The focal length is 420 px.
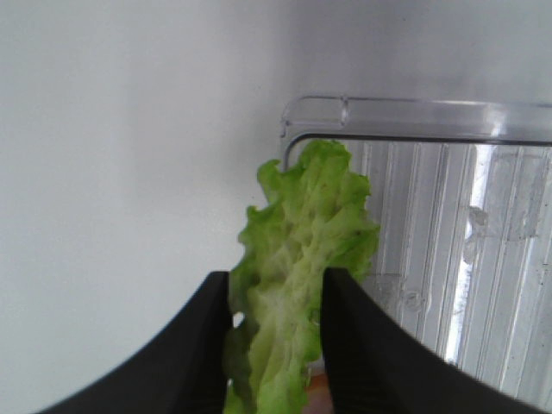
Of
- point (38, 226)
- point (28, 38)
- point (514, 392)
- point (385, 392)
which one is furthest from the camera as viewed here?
point (514, 392)

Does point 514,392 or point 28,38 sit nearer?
point 28,38

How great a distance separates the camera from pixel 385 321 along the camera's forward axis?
0.089 metres

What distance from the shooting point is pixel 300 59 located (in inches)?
7.12

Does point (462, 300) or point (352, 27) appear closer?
point (352, 27)

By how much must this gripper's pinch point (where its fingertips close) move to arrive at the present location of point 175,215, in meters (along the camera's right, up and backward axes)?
(-0.046, 0.019, -0.076)

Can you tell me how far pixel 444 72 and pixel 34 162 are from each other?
0.183 meters

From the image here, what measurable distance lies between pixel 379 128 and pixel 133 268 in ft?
0.431

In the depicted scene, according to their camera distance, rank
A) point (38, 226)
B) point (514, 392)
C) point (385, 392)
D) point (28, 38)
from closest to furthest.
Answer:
point (385, 392) → point (28, 38) → point (38, 226) → point (514, 392)

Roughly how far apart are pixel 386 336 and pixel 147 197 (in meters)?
0.140

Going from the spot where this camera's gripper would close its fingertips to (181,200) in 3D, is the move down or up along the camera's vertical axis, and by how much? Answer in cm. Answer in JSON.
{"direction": "up", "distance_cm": 2.6}

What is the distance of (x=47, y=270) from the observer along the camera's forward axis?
0.203 meters

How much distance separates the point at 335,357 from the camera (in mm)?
101

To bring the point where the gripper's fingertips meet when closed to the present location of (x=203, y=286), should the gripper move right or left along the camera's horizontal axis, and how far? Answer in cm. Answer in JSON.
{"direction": "left", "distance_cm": 1.7}

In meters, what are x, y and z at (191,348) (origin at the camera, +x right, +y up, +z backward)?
(-0.015, -0.029, -0.078)

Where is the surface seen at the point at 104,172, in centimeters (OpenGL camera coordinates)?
(-7.6, 0.7, -19.2)

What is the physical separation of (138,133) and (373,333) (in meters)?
0.141

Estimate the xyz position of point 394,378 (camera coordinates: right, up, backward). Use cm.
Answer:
(1.9, -3.0, -6.8)

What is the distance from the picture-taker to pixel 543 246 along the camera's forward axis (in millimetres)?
202

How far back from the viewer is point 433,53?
18.1cm

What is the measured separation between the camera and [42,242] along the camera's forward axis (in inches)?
7.85

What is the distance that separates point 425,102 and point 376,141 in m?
0.026

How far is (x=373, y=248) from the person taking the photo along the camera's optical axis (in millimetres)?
198

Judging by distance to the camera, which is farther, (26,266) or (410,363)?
(26,266)

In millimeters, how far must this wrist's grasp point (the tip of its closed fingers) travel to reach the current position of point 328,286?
21

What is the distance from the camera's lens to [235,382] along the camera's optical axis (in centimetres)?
10.0

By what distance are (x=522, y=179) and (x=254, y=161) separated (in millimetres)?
122
